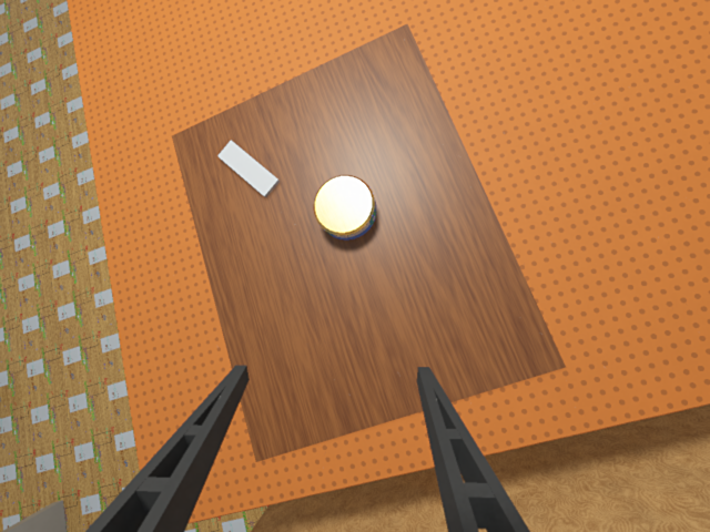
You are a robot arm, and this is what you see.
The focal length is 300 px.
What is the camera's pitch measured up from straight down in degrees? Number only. 12
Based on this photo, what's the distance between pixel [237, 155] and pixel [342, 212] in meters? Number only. 0.21
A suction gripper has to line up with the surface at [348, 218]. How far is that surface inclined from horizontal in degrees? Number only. 0
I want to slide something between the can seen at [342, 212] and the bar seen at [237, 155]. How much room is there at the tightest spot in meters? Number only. 0.08
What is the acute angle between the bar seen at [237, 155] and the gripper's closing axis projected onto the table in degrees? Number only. 41
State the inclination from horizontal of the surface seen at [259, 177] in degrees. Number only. 0
